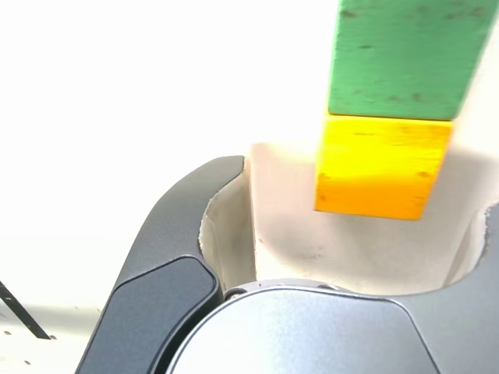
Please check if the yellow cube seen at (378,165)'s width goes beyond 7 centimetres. No.
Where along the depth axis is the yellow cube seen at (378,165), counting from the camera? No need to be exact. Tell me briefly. Approximately 11 centimetres.
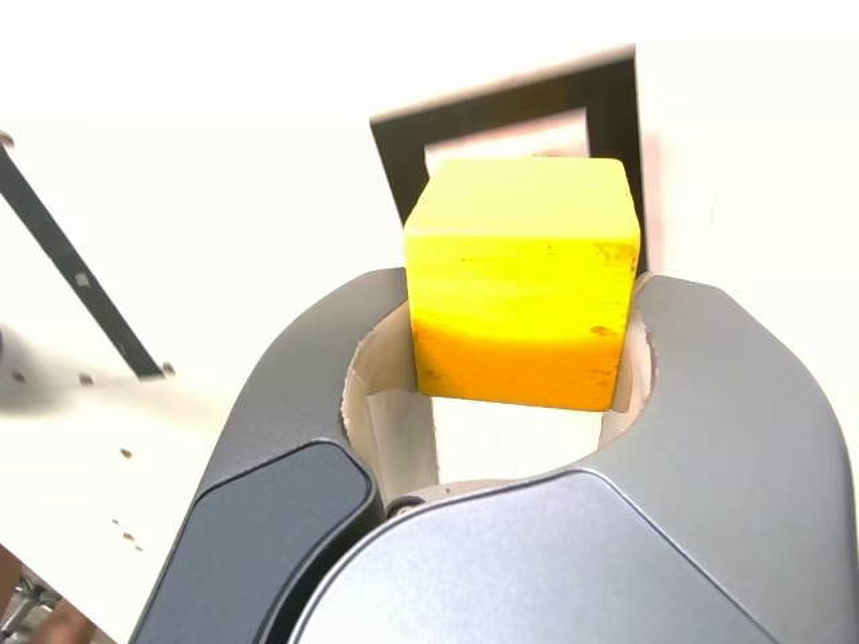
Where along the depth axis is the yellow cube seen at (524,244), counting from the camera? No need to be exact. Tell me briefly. Approximately 9 centimetres.
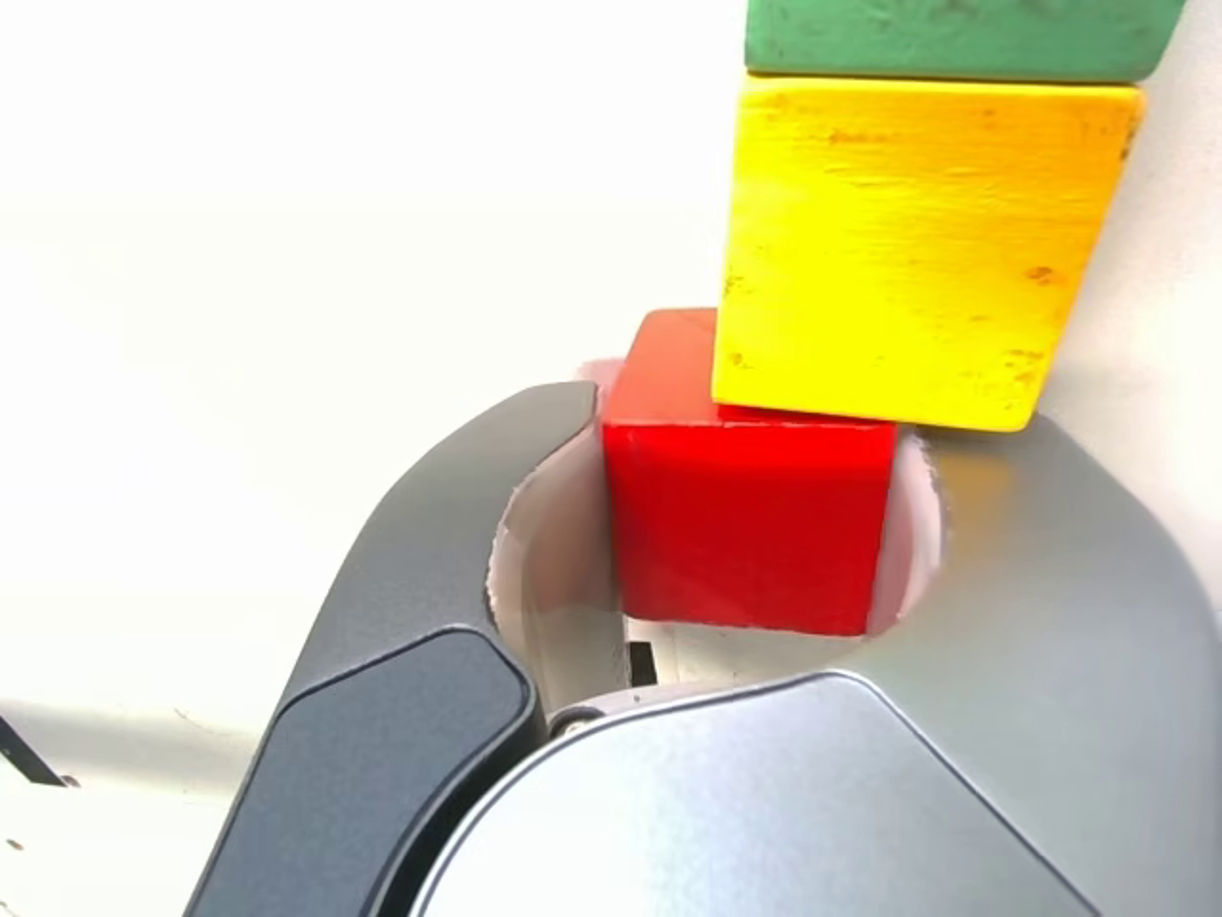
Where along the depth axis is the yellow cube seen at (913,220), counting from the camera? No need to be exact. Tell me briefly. Approximately 8 centimetres.
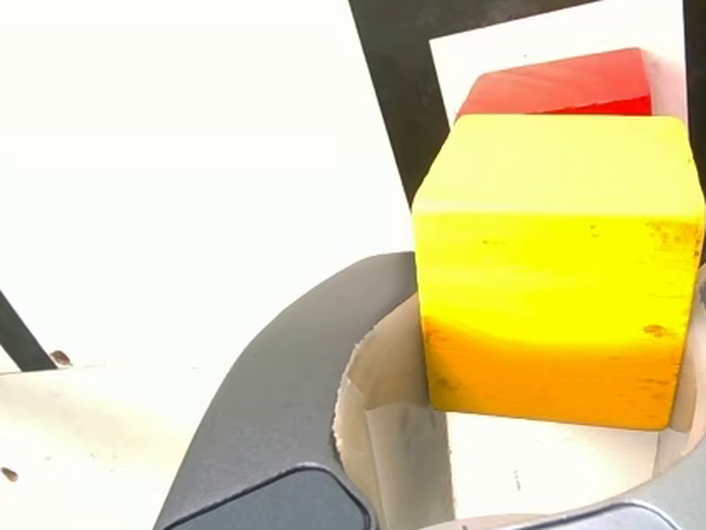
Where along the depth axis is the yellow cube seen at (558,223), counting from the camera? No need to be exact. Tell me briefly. Approximately 9 centimetres.
